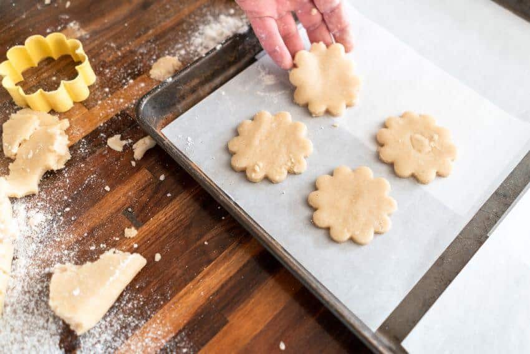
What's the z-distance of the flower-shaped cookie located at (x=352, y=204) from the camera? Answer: 0.611 meters.
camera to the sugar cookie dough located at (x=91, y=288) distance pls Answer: 0.573 meters.
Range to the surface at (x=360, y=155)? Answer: 0.642 meters.
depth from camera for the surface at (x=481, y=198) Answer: 0.620 meters.
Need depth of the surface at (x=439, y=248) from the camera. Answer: 0.596 meters.
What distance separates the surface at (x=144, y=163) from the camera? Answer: 0.648 meters.
